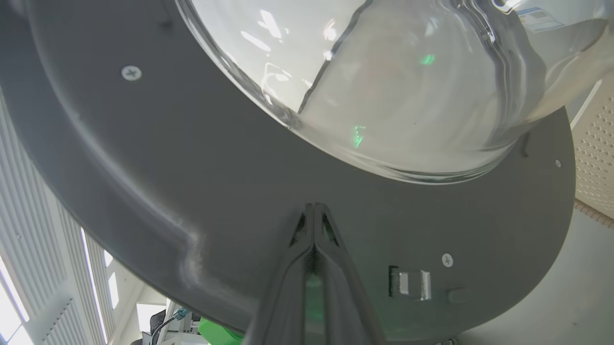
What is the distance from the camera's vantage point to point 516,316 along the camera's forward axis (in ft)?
1.378
